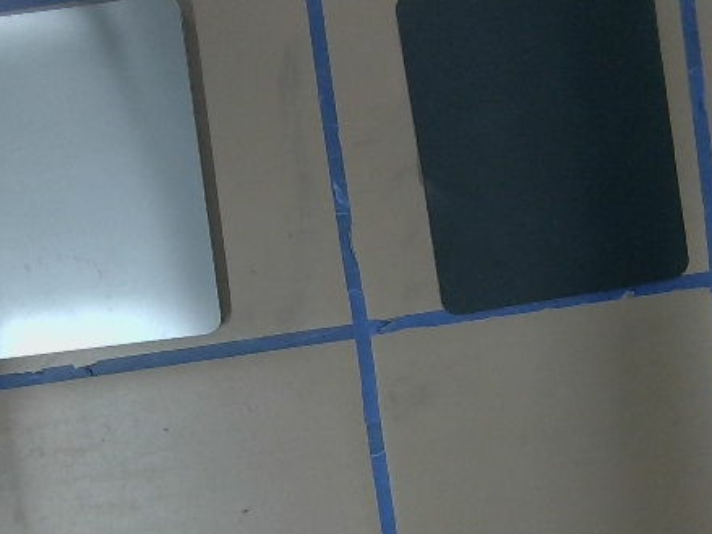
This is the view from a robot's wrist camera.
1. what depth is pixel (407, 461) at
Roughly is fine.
50 cm
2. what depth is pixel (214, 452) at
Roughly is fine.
49 cm
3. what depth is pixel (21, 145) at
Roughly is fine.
48 cm
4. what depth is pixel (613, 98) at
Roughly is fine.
49 cm
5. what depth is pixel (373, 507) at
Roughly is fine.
50 cm
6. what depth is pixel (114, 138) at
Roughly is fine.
48 cm
